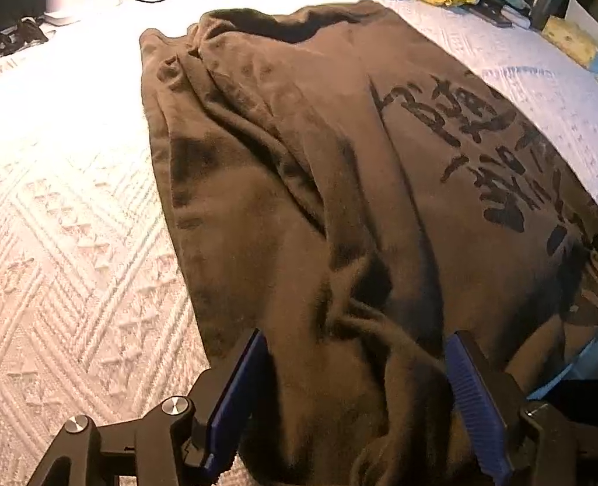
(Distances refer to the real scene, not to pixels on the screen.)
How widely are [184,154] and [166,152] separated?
0.02m

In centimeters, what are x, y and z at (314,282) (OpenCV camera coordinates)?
(0.5, 1.4, 13.1)

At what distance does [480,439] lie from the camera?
7.0cm

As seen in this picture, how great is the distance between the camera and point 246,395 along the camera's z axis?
93 mm

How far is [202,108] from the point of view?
0.20 metres

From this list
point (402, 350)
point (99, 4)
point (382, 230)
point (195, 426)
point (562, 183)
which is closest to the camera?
point (195, 426)

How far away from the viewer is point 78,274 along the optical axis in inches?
5.38

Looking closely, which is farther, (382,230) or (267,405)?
(382,230)

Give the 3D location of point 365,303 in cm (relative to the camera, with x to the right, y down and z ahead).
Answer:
(2.1, 2.0, 11.3)

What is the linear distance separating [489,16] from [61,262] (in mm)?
651

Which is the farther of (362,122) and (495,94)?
(495,94)

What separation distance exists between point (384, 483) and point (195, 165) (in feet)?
0.49

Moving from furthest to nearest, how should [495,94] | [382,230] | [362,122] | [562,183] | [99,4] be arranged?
[99,4], [495,94], [562,183], [362,122], [382,230]

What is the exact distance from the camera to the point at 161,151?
0.18 m

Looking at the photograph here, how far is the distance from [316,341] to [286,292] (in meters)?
0.02

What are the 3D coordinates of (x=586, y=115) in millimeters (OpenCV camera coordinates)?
(323, -152, 295)

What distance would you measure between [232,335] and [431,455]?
7.8 centimetres

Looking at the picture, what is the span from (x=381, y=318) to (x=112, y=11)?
451 mm

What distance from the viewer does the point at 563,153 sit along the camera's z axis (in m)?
0.23

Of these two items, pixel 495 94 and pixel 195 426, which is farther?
pixel 495 94

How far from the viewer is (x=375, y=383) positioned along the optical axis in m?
0.10

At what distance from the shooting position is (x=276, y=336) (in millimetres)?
120

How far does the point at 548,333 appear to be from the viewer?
113 mm
